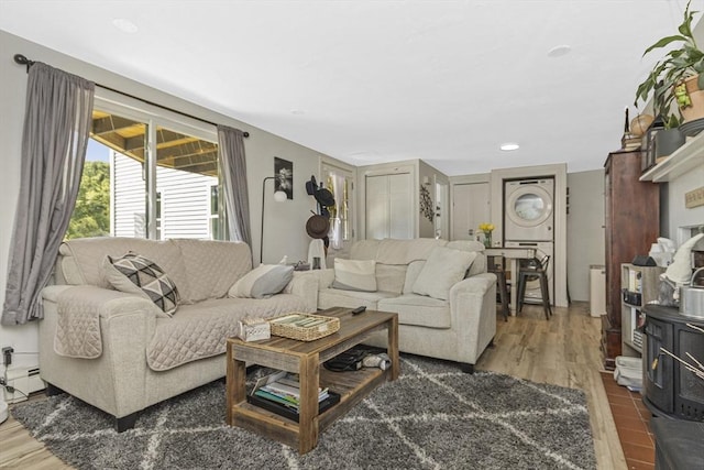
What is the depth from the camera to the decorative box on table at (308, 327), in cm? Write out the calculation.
Edge pixels: (270, 327), (340, 327)
Real size across the view ≈ 37.0 cm
Apparent size = 340 - 270 = 70 px
Focal length ≈ 360 px
Distance = focal length · real size / apparent size = 360 · 37.0 / 70 = 190.3 cm
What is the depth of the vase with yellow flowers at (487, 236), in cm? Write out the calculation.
Edge pixels: (489, 223), (485, 247)
Real size across the view ≈ 35.5 cm
Apparent size = √((489 - 485)² + (247 - 223)²) = 24 px
Distance = focal length · real size / apparent size = 360 · 35.5 / 24 = 532.5 cm
